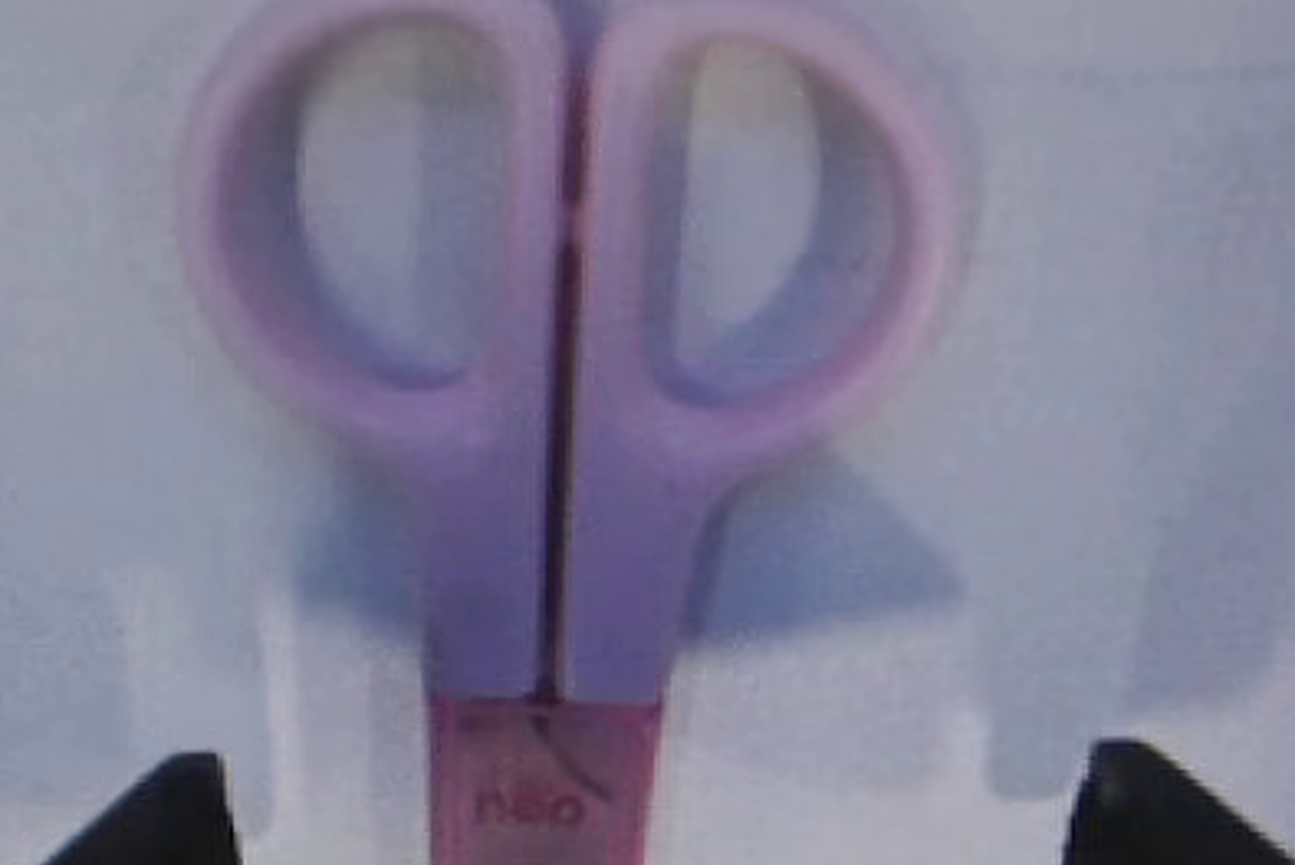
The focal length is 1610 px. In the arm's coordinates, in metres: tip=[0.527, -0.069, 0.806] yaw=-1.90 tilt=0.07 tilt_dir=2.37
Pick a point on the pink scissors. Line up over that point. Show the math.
Pink scissors: at (560, 718)
Where the gripper would land: (646, 752)
Error right in the image ≈ -0.006 m
Error up in the image ≈ 0.003 m
Image right, in the arm's axes = (cos(yaw), sin(yaw)) = (cos(-1.90), sin(-1.90)) = (-0.323, -0.946)
Image up, in the arm's axes = (-sin(yaw), cos(yaw)) = (0.946, -0.323)
Move = error right × image right + error up × image up = -0.006 × (-0.323, -0.946) + 0.003 × (0.946, -0.323) = (0.005, 0.005) m
New position = tip + move = (0.527, -0.069) + (0.005, 0.005) = (0.532, -0.064) m
Distance to move = √(0.005² + 0.005²) = 0.007 m
Lined up to begin with (within 0.02 m)? 0.007 < 0.02, so yes
